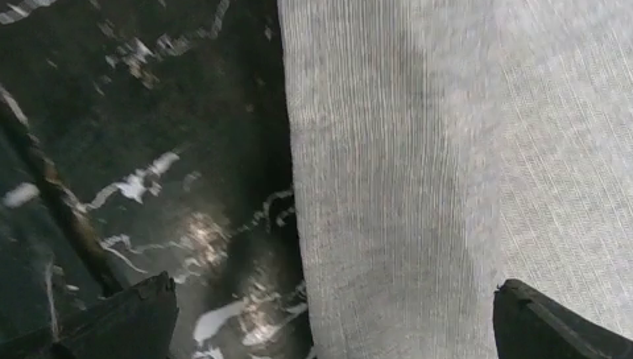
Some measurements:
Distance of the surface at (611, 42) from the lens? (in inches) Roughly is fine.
9 in
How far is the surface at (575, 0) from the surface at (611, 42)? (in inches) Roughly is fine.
1 in
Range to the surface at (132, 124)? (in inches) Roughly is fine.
9 in
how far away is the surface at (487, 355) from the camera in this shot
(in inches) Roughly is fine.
9 in
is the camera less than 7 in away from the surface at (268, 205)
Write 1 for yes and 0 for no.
0
